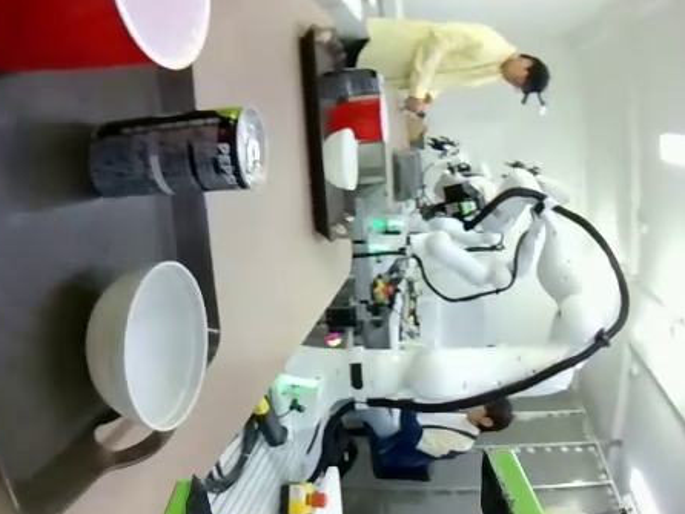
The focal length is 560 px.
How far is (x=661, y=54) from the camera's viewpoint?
3407mm

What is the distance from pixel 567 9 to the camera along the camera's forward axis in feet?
14.47

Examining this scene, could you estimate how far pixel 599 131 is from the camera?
4611 mm

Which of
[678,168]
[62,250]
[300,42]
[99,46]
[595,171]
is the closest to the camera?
[99,46]

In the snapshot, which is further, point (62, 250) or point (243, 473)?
point (243, 473)

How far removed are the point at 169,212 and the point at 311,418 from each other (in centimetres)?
81.7

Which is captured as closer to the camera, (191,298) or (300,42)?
(191,298)

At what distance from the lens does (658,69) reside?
11.433 feet

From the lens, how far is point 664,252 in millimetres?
3543

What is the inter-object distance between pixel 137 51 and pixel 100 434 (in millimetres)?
273

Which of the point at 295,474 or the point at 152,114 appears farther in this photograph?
the point at 295,474

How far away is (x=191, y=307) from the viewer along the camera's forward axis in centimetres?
41.7

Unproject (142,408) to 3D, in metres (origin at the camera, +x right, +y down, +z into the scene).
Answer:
(-0.142, 0.108, 0.368)

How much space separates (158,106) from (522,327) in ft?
14.67

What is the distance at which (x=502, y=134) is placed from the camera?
502.0 centimetres

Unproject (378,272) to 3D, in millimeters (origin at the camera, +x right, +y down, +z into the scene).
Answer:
(191, 80, 2933)

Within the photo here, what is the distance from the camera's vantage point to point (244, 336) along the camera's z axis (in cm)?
66.1

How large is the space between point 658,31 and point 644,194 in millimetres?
1242

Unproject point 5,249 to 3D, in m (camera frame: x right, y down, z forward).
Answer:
(-0.196, -0.005, 0.284)

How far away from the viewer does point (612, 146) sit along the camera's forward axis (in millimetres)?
4359

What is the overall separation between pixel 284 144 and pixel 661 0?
3810 mm

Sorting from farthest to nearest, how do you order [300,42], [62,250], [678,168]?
[678,168], [300,42], [62,250]

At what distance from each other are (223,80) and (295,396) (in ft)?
2.30
